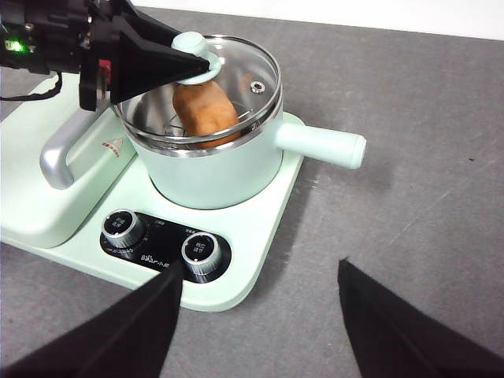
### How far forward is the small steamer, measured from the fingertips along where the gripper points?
Approx. 197 mm

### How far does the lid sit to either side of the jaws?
Left 22 mm

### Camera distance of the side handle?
Approx. 325 mm

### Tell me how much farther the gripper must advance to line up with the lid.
Approx. 281 mm

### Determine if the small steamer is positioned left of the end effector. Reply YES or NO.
YES

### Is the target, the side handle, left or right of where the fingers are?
Right

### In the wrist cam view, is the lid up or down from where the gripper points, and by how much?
Up 51 mm

